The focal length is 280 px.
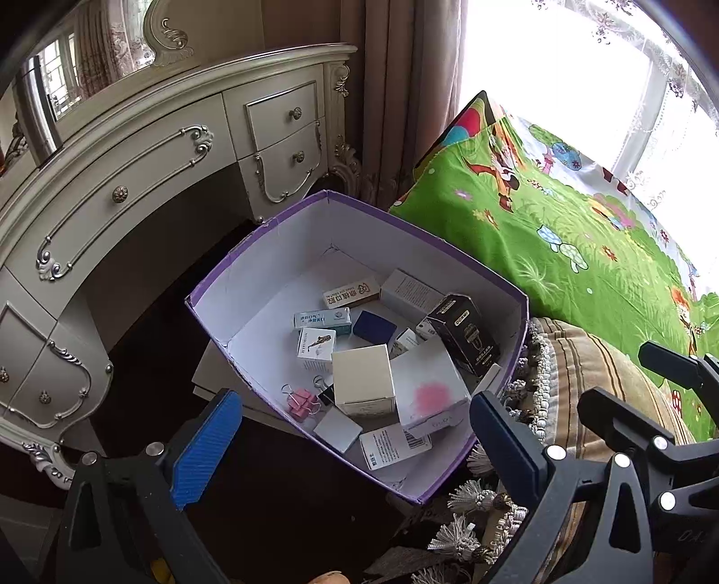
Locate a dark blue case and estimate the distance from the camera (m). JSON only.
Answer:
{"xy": [374, 327], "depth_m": 0.347}

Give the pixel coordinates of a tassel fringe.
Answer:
(468, 530)

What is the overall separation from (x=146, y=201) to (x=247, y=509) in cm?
81.4

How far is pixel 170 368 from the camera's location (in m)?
0.812

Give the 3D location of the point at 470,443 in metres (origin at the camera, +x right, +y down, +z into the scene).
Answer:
(0.094, 0.107, 0.192)

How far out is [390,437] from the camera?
259mm

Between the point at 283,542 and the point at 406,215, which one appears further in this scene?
the point at 283,542

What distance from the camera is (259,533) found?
577 mm

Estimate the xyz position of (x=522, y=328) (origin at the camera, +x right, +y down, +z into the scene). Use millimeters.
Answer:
(173, 19, 249)

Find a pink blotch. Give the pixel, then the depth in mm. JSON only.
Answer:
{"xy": [429, 393], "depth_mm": 241}

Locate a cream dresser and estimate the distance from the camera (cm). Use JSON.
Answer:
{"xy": [135, 180], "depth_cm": 29.5}

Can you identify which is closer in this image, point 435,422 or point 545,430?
point 545,430

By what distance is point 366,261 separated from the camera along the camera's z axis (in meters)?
0.417

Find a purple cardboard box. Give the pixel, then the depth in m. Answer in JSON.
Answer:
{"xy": [252, 270], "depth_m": 0.332}

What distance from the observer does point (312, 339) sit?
315 millimetres

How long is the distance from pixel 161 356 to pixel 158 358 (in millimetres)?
16

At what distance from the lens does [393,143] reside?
66.1 centimetres

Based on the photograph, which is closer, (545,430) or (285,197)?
(545,430)

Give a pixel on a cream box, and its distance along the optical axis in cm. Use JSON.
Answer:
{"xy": [362, 380], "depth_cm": 23.3}

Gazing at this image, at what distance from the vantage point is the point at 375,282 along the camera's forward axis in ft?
1.283

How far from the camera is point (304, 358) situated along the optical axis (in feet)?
0.993

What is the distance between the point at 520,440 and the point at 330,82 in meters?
0.723

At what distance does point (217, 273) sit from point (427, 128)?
2.044 feet
